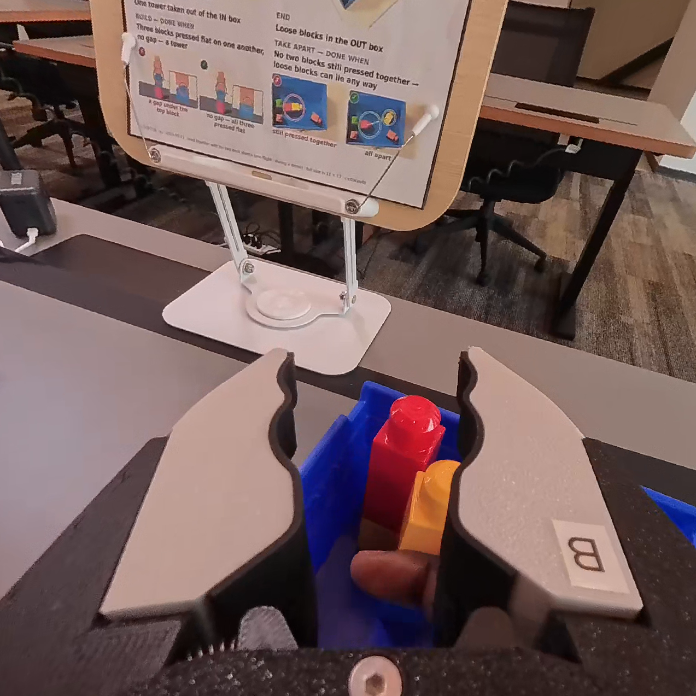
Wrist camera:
how far away is the surface at (529, 371) from the camera in this shot
Round it. Answer in a sentence. -> I'd estimate 47 cm.
What is the distance between the camera and the surface at (69, 53)? Round it. Answer in a sentence. -> I'd say 182 cm.
What depth would a depth sensor at the camera report for the surface at (29, 278)? Round it. Tell me briefly. -> Approximately 54 cm.
Find the distance between the surface at (423, 458) and the camera. Round it. Tell me briefly. -> About 22 cm.
